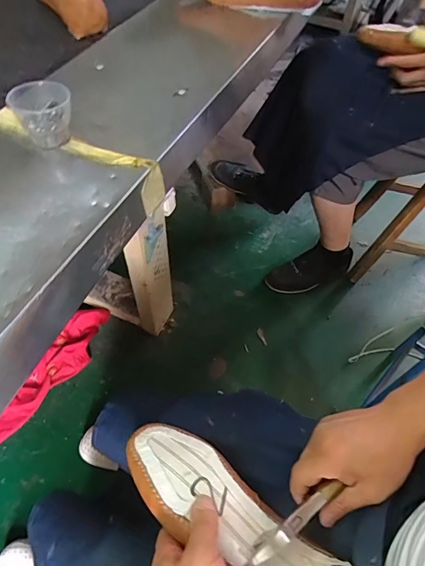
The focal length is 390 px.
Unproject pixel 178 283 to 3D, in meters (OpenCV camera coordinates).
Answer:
(-0.100, 0.004, 1.172)

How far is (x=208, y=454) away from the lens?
404 millimetres

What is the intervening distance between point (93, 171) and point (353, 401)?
85.3 cm

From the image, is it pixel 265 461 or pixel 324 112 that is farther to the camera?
pixel 324 112

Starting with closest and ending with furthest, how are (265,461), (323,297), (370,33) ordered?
(265,461) → (370,33) → (323,297)

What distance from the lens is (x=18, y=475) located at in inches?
34.57

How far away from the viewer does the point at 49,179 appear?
431 millimetres

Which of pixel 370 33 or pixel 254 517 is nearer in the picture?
pixel 254 517

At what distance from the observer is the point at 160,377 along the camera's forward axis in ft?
3.325

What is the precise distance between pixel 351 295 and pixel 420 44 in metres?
0.641

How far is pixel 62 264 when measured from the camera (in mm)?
362

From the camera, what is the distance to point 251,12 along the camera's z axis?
70.2 centimetres

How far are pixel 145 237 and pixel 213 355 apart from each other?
427 millimetres

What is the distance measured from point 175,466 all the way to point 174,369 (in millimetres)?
648

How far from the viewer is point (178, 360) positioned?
41.35 inches

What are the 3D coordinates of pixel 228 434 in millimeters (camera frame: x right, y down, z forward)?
(18, 171, 437)

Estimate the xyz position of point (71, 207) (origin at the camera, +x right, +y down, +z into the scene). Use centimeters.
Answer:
(-14.5, -7.7, 40.8)

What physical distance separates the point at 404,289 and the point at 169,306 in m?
0.726

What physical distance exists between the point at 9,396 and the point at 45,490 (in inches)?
27.41

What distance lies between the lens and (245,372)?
1.042m

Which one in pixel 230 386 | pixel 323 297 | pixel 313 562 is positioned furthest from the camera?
pixel 323 297

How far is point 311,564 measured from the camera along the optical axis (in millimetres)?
335

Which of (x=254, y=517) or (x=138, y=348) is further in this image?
(x=138, y=348)
